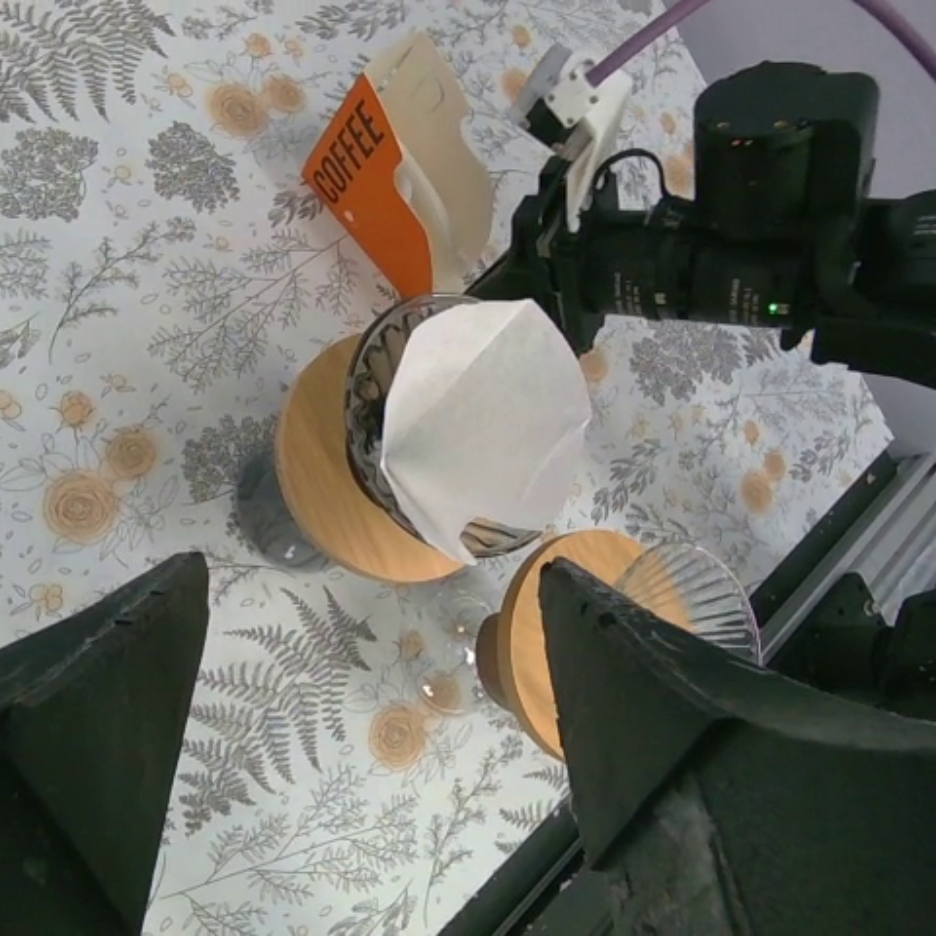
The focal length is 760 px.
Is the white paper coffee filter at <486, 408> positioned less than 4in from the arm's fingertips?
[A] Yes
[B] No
B
